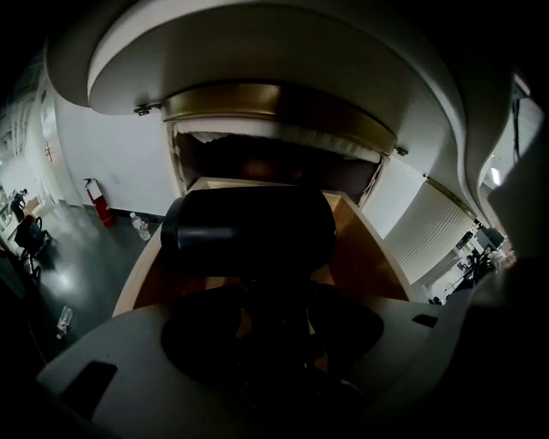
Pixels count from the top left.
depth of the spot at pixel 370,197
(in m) 0.181 m
